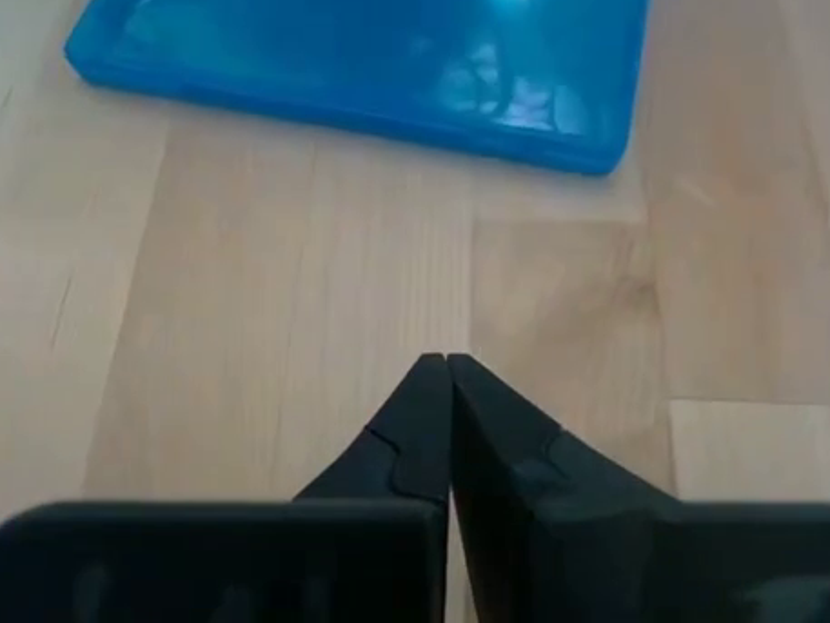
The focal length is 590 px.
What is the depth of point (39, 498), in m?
0.139
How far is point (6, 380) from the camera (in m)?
0.151
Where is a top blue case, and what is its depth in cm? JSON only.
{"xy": [474, 60], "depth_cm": 17.8}
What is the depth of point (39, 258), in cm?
16.5
